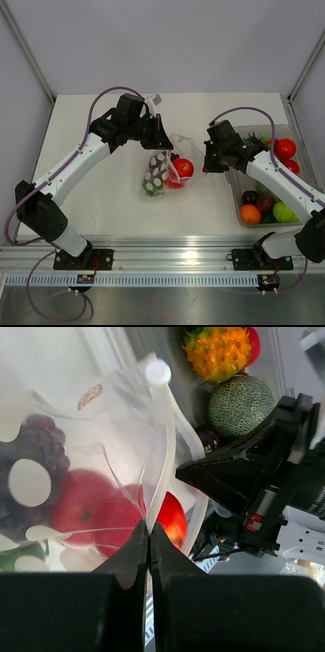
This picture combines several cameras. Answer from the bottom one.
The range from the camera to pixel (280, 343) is 20.8 inches.
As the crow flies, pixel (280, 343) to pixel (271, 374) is 2.2 inches.
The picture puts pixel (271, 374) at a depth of 21.6 inches.
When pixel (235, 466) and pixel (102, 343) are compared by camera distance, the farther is pixel (102, 343).
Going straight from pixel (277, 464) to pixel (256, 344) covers 15.0 inches.
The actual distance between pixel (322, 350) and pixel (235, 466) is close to 4.0 inches.
